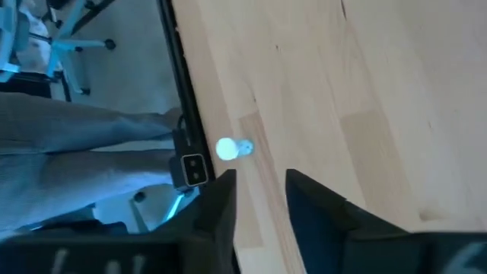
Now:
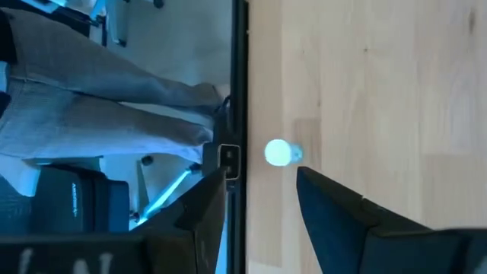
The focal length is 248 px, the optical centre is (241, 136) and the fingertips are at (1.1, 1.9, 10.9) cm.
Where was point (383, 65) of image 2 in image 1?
[292, 57]
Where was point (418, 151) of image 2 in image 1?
[337, 117]
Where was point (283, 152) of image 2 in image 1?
[231, 147]
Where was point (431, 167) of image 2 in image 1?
[349, 128]
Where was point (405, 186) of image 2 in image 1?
[336, 149]
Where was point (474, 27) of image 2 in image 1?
[346, 14]
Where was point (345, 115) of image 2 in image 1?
[277, 104]
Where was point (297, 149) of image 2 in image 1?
[248, 143]
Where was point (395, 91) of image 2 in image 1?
[307, 75]
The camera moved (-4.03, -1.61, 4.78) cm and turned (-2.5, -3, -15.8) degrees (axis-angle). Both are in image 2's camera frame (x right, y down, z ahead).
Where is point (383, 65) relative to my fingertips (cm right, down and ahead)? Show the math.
Same point in image 1: (292, 57)
Lens distortion: small
Without the rotation = (292, 57) rotated by (2.5, 3, 15.8) degrees = (328, 63)
Shift in x = 328 - 383 = -55 px
Pixels from centre = 328 - 241 = 87 px
Depth = (focal length * move right - pixels from centre * move ahead) / shift = (248 * (-4.03) - 87 * 4.78) / (-55) = (-999.44 - 415.86) / (-55) = -1415.3 / (-55) = 25.7 cm
Right of the camera: about 14.9 cm
Down from the camera: about -7.5 cm
Offset = (right, down, depth) - fingertips = (14.9, -7.5, 25.7) - (1.1, 1.9, 10.9) = (13.8, -9.4, 14.8) cm
Between the fingers? no
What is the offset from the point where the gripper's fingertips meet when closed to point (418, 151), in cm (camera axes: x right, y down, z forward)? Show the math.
Same point in image 1: (337, 117)
Lens distortion: small
Without the rotation = (337, 117) rotated by (2.5, 3, 15.8) degrees = (355, 135)
Shift in x = 355 - 418 = -63 px
Pixels from centre = 355 - 241 = 114 px
Depth = (focal length * move right - pixels from centre * move ahead) / shift = (248 * (-4.03) - 114 * 4.78) / (-63) = (-999.44 - 544.92) / (-63) = -1544.36 / (-63) = 24.5 cm
Right of the camera: about 17.7 cm
Down from the camera: about 1.5 cm
Offset = (right, down, depth) - fingertips = (17.7, 1.5, 24.5) - (1.1, 1.9, 10.9) = (16.6, -0.4, 13.6) cm
Between the fingers? no
